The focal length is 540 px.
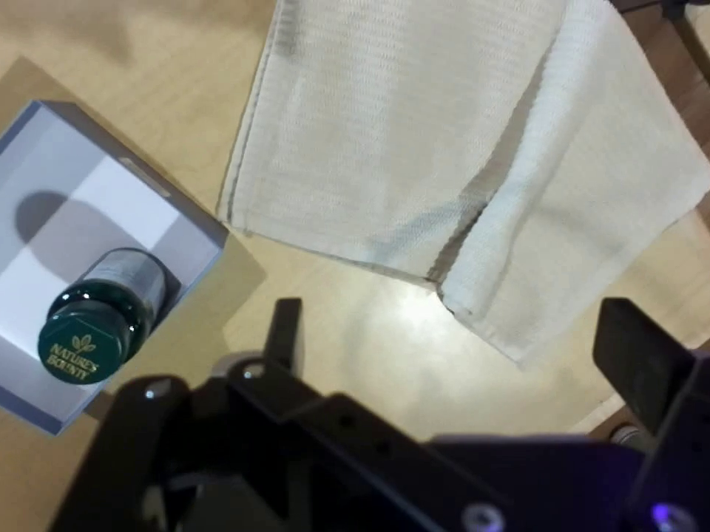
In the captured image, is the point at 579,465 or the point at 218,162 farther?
the point at 218,162

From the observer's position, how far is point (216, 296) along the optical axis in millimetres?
376

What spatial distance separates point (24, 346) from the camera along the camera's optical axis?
364 millimetres

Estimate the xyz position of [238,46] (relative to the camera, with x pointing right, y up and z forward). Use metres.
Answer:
(-0.072, 0.136, 0.336)

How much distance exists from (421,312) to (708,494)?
1.076 ft

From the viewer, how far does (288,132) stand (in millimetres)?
348

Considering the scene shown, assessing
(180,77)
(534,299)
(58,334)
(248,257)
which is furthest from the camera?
(534,299)

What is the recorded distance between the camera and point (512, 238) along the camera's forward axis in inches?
14.21

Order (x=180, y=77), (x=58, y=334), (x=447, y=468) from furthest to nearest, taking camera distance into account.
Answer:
1. (x=180, y=77)
2. (x=58, y=334)
3. (x=447, y=468)

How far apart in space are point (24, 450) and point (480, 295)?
0.338 m

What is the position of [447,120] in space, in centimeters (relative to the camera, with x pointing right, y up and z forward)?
(6.1, 9.7, 36.2)

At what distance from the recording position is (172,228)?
1.174 feet

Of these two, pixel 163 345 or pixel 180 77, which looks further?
pixel 163 345

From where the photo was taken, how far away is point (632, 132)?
1.266 feet

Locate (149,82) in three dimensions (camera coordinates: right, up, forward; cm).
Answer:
(-12.6, 11.3, 33.4)

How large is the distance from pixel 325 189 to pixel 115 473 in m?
0.288

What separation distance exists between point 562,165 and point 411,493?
1.169ft

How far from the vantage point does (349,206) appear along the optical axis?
365mm

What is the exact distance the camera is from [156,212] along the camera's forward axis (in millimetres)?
353

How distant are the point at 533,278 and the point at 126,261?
0.919ft

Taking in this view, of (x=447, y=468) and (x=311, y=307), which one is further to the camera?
(x=311, y=307)

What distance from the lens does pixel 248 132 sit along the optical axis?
348 millimetres

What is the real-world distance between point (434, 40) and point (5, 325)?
33.7cm
